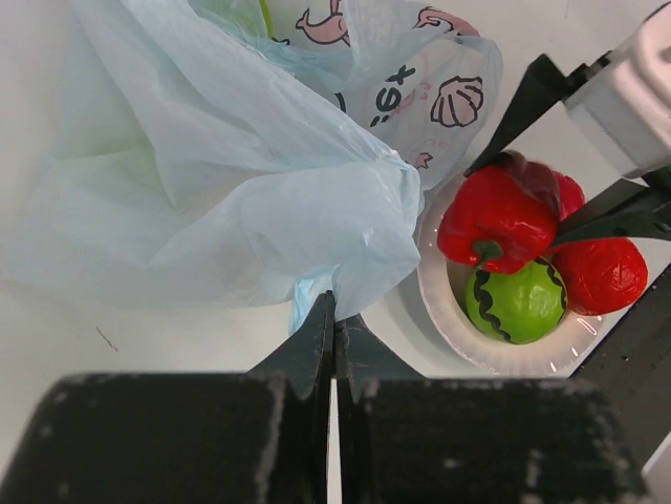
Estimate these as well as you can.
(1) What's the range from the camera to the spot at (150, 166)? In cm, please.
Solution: Approximately 33.2 cm
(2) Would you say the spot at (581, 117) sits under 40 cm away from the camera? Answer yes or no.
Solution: Yes
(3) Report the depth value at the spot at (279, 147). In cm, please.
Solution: Approximately 17.3 cm
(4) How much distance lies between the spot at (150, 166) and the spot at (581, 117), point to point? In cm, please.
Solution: Approximately 30.3 cm
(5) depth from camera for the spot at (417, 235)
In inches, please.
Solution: Approximately 14.3 in
